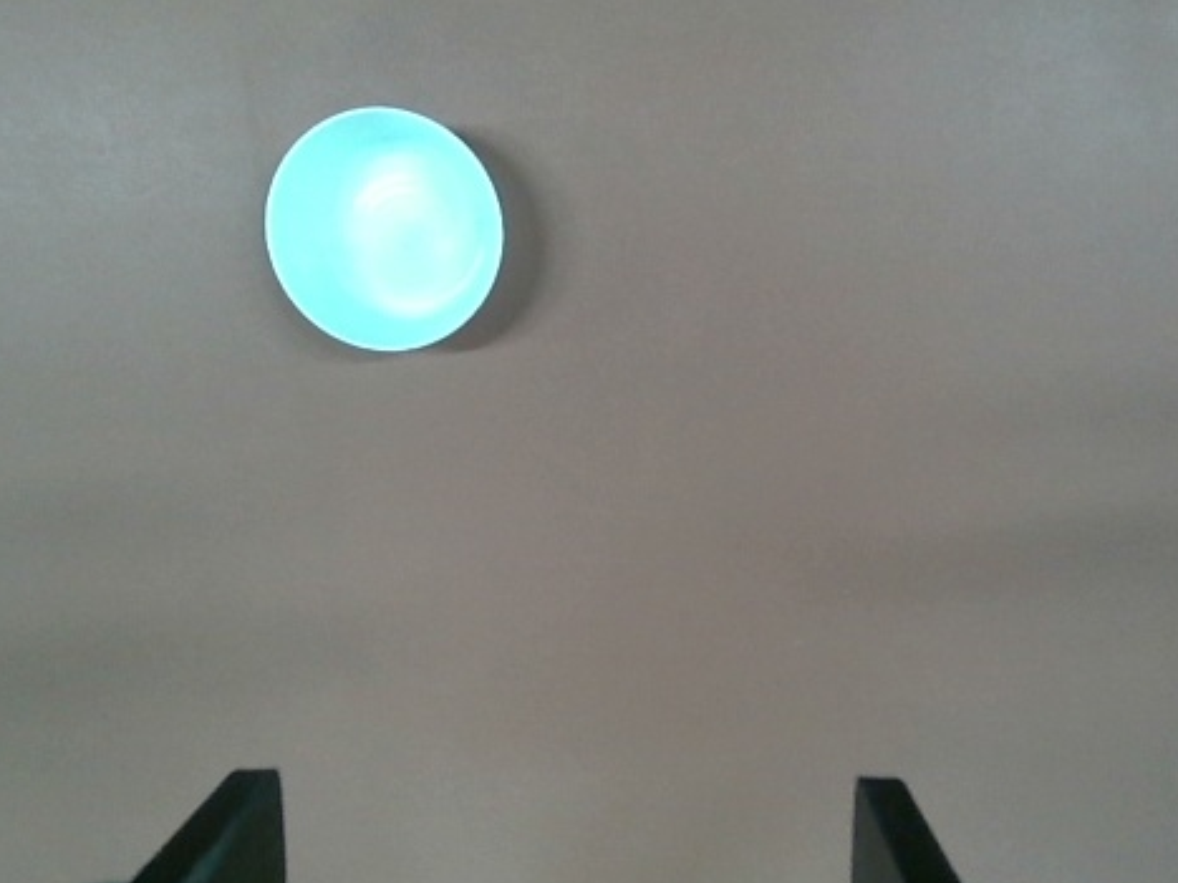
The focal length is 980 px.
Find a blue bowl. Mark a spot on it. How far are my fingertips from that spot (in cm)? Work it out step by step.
Where the fingertips would meet: at (577, 798), depth: about 16.4 cm
Blue bowl: at (384, 230), depth: about 52.8 cm
Forward = object depth - fingertip depth = 52.8 - 16.4 = 36.4 cm
Right of the fingertips: about -12.9 cm
Down from the fingertips: about -17.5 cm
Straight-line distance = sqrt(forward^2 + right^2 + down^2) = sqrt(36.4^2 + (-12.9)^2 + (-17.5)^2) = 42.4 cm
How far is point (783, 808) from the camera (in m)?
0.608
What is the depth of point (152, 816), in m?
0.614
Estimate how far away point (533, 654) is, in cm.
58.6
